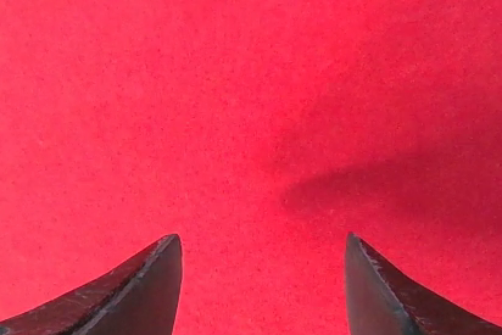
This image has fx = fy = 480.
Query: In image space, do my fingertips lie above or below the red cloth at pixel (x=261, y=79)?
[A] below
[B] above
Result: A
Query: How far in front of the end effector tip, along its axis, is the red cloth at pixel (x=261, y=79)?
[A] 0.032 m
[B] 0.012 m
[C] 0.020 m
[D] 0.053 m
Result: D
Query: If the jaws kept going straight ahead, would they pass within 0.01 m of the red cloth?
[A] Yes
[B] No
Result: B
